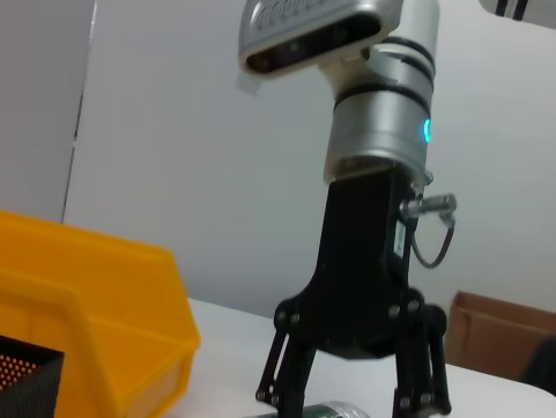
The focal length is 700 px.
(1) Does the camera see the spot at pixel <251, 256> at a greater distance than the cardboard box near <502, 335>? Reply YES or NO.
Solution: NO
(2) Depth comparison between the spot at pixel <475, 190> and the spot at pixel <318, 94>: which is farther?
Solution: The spot at pixel <475, 190>
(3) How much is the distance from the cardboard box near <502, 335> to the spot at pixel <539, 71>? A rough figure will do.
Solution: Around 3 feet
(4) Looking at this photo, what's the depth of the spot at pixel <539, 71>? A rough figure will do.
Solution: Around 7 feet
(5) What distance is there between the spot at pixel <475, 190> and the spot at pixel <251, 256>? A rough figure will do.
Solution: Around 5 feet
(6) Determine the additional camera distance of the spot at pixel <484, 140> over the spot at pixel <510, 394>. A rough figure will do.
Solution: Around 5 feet
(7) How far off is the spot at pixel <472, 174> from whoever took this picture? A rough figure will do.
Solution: Around 7 feet
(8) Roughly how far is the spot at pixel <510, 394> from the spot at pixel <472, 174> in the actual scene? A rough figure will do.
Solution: Around 5 feet
